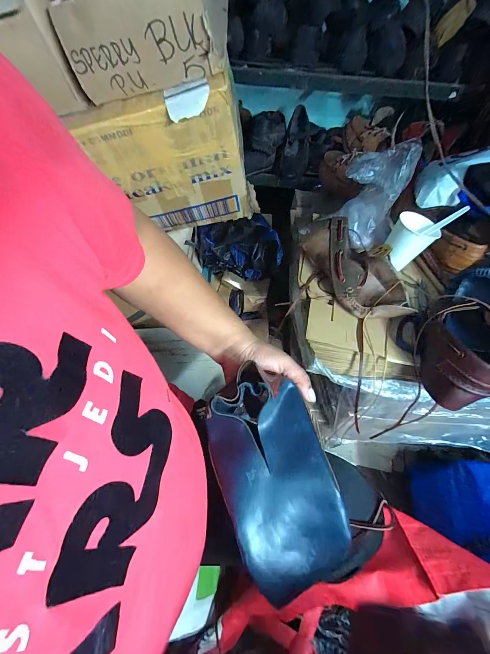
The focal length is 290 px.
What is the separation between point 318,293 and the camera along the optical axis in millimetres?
494

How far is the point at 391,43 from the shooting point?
0.628 meters

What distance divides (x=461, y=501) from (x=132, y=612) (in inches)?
26.31

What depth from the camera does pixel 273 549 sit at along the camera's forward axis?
27.0cm

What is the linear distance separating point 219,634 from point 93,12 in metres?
0.833

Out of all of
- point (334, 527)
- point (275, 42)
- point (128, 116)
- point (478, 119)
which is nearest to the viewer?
point (334, 527)

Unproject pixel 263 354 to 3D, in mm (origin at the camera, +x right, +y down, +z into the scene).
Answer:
(22, 33, 343)

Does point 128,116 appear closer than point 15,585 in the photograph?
No

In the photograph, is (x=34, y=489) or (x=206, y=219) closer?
(x=34, y=489)

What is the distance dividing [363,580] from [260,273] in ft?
1.788

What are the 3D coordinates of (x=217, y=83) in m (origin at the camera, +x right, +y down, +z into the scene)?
(-0.032, -0.283, 0.334)

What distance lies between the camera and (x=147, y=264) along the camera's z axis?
0.302 m

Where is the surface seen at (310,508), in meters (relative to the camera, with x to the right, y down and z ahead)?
(0.064, 0.177, 0.280)

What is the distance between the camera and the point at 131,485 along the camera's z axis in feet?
0.527

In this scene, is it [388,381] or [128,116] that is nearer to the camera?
[128,116]

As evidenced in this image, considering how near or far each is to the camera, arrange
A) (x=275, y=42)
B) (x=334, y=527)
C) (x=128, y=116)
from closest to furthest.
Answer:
(x=334, y=527)
(x=128, y=116)
(x=275, y=42)

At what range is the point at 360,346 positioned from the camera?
0.434 m

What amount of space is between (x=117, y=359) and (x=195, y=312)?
168mm

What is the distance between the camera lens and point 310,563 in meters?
0.274

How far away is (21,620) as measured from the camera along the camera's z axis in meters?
0.115

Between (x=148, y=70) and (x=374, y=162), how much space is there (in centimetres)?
36.6

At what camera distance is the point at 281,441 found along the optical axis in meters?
0.298

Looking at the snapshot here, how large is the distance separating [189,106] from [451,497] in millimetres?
835
